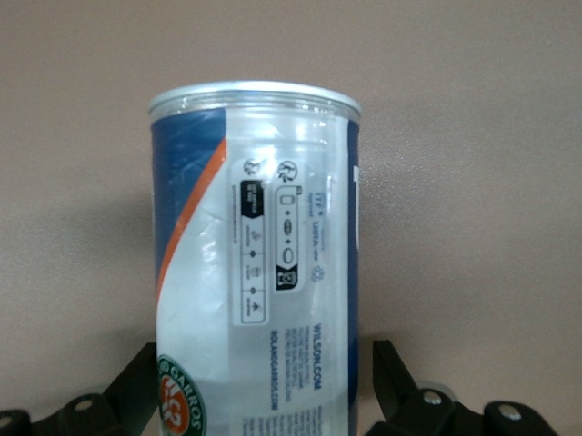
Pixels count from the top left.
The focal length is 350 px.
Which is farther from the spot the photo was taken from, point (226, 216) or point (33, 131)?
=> Point (33, 131).
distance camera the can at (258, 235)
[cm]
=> About 10.2 centimetres.
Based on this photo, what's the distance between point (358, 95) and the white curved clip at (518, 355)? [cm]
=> White curved clip not visible.
